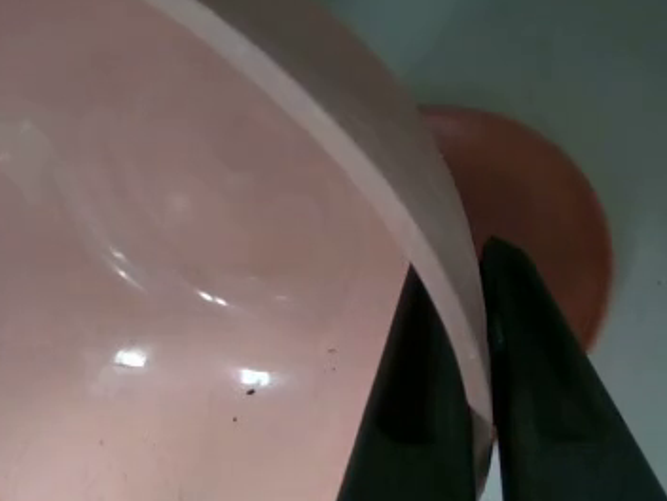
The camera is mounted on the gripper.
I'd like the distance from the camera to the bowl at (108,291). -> Approximately 6.5 inches.
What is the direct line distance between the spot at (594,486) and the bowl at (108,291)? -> Approximately 5.2 inches.
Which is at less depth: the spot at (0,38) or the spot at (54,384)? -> The spot at (0,38).
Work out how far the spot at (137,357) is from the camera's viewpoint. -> Approximately 6.6 inches.
